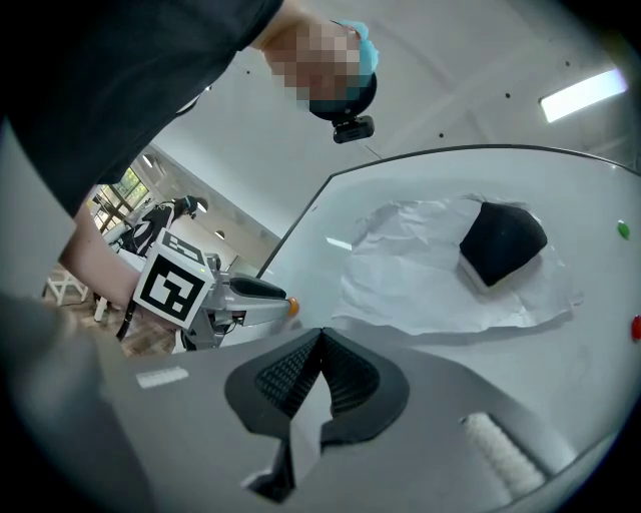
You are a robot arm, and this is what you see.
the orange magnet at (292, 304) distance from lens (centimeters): 23
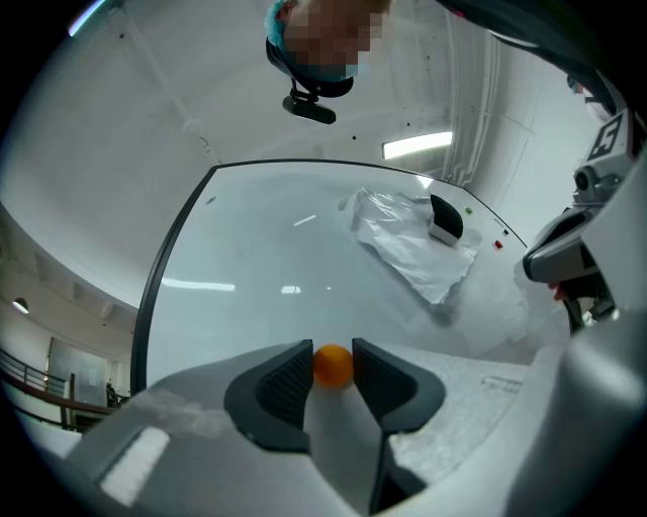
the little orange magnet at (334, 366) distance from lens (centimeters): 10
